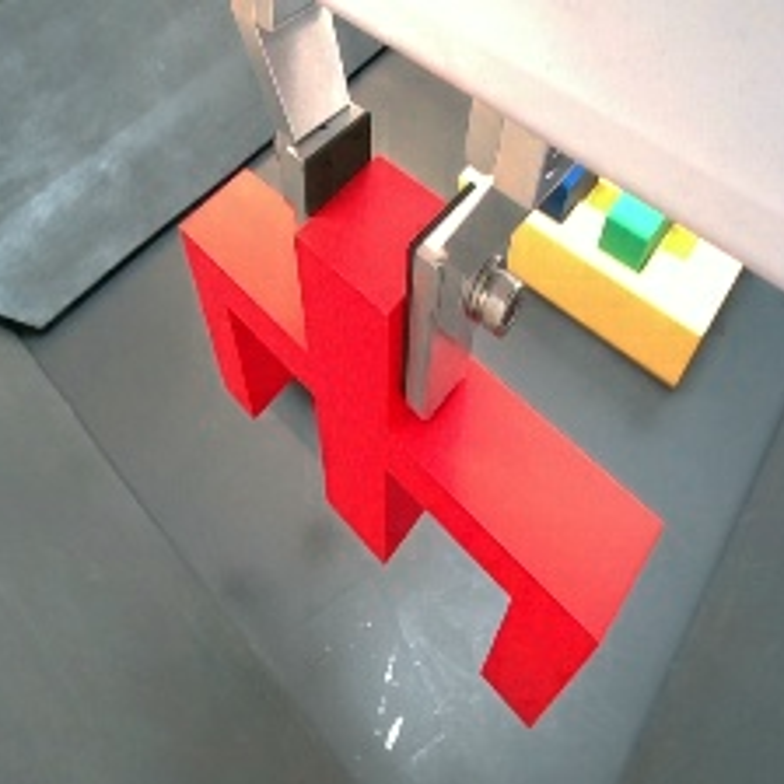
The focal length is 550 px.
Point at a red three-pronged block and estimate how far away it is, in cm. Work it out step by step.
Pixel: (320, 302)
Edge pixels: (234, 183), (615, 612)
Size in the image = √((615 - 234)² + (612 - 183)²) = 574 px
Physical size ≈ 15.5 cm
Depth = focal length × physical size / size in the image = 550 × 15.5 / 574 = 14.9 cm
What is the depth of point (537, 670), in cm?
15.5
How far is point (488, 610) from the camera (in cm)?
38.8
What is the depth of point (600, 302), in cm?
46.8
